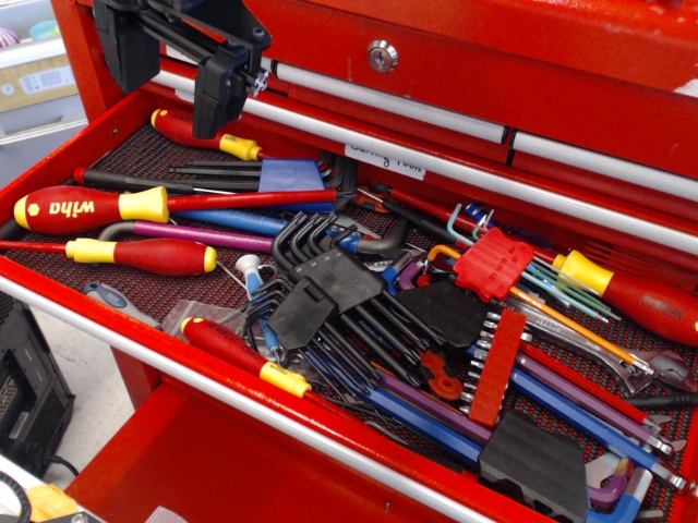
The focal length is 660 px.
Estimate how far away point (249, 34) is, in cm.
27.9
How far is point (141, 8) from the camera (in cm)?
30.5
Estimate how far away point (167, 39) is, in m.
0.30
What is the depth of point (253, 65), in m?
0.29
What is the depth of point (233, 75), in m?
0.29
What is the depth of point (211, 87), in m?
0.29
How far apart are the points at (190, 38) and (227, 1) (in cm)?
2.4
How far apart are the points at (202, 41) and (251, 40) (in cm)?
3.4
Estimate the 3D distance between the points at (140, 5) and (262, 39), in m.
0.07
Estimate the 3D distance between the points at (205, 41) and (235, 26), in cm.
2.5
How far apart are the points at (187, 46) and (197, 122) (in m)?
0.04
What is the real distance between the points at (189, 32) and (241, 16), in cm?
3.1
